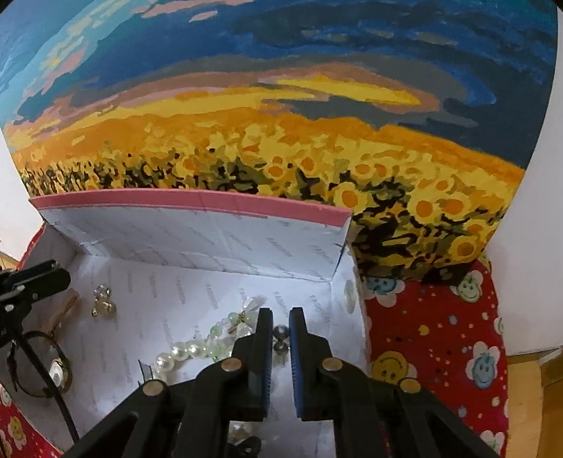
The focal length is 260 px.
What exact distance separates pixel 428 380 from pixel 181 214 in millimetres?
196

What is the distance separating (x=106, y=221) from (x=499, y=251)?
14.71 inches

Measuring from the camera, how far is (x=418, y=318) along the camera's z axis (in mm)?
164

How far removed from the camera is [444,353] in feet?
0.466

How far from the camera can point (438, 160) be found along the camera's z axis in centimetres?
12.0

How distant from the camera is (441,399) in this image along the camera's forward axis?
0.393 ft

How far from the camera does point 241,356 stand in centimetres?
7.9

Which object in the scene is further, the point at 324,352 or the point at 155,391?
the point at 324,352

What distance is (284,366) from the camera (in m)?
0.146

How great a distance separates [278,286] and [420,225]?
4.32 inches

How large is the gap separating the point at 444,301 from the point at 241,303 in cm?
16.2

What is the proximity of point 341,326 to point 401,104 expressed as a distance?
132mm

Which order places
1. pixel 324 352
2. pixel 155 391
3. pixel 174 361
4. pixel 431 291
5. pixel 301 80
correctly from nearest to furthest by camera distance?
pixel 155 391 < pixel 324 352 < pixel 301 80 < pixel 174 361 < pixel 431 291

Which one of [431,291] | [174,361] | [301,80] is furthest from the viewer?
[431,291]

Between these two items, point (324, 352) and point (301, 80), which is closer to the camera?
point (324, 352)

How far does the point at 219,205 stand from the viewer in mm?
130

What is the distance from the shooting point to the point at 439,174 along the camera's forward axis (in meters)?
0.125

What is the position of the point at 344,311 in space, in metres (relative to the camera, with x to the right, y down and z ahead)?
(0.038, 0.049, 0.146)

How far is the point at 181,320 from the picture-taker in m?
0.168

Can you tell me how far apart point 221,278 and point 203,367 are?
70 mm

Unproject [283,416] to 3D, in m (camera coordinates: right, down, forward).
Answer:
(0.002, 0.112, 0.124)

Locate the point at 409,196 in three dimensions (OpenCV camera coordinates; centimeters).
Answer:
(7.6, -2.1, 13.9)

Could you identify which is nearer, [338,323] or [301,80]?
[301,80]
